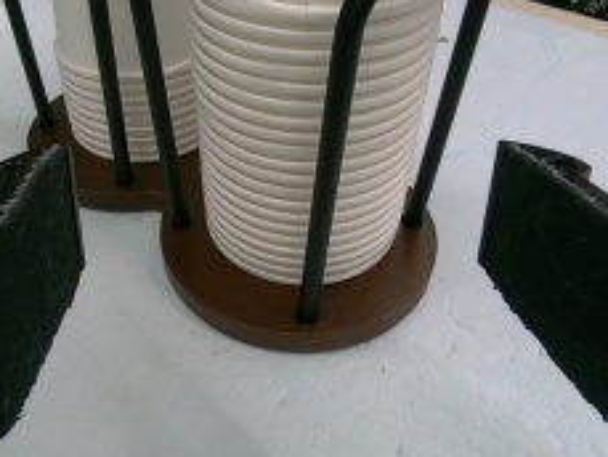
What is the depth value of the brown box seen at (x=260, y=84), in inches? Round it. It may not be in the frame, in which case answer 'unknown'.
unknown
